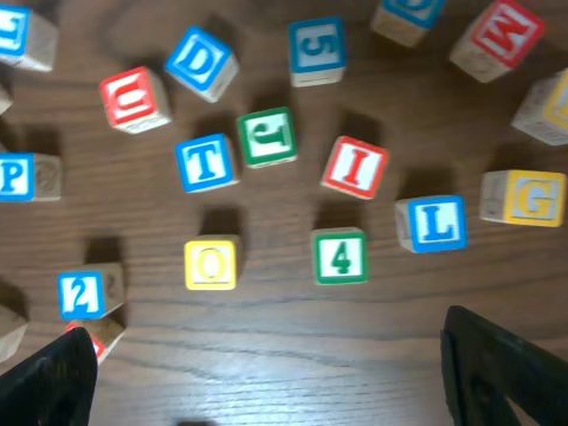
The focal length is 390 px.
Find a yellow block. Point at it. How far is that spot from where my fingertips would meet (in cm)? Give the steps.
Where the fingertips would meet: at (255, 352), depth ≈ 9.5 cm
Yellow block: at (535, 199), depth ≈ 21.3 cm
Forward = object depth − fingertip depth = 21.3 − 9.5 = 11.8 cm
Right of the fingertips ≈ 15.6 cm
Down from the fingertips ≈ -4.1 cm
Total distance = √(forward² + right² + down²) = √(11.8² + 15.6² + (-4.1)²) = 20.0 cm
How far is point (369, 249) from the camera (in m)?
0.25
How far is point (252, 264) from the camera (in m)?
0.26
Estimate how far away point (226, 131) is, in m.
0.26
